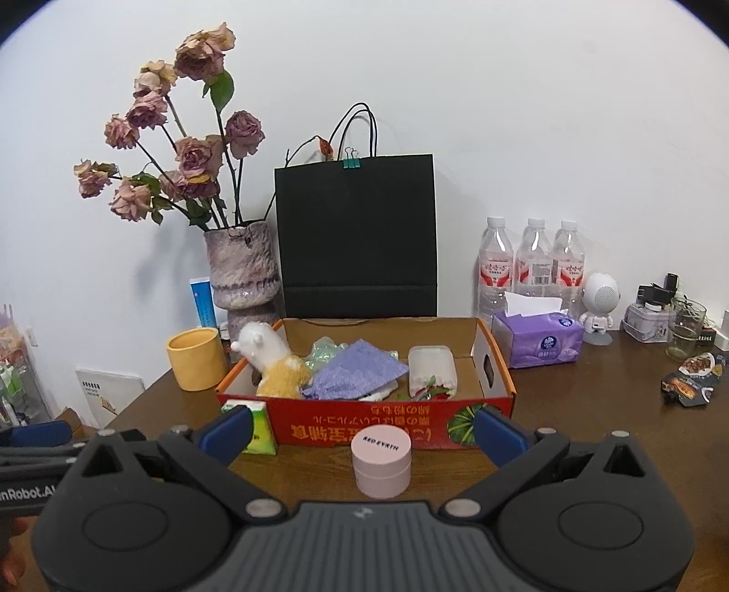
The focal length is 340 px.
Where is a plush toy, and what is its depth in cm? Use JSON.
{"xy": [273, 364], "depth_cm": 42.6}
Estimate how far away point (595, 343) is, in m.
0.55
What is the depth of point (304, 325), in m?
0.56
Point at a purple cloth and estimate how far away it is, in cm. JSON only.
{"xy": [356, 375], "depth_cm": 41.5}
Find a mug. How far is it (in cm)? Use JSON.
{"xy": [196, 359], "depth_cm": 48.7}
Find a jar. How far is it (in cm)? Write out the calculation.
Pixel: (381, 460)
Edge pixels: (351, 461), (411, 461)
Apparent size = 411 - 351 = 60 px
True size: about 5.4 cm
Depth = focal length * true size / apparent size = 340 * 5.4 / 60 = 30.6 cm
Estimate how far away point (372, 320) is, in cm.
54.5
